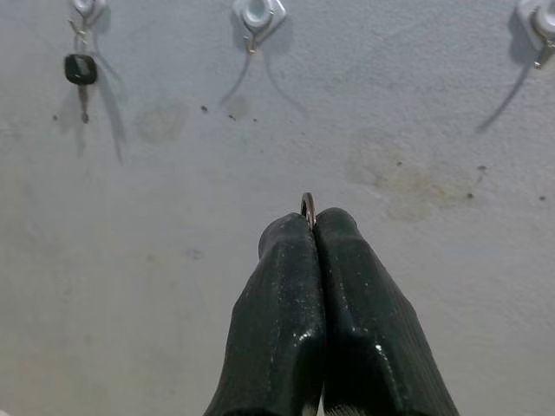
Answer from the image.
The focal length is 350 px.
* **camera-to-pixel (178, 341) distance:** 524 mm
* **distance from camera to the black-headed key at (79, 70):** 426 mm
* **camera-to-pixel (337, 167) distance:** 368 mm
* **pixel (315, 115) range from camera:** 363 mm
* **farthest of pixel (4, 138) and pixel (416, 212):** pixel (4, 138)
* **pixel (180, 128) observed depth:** 425 mm
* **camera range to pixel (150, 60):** 414 mm
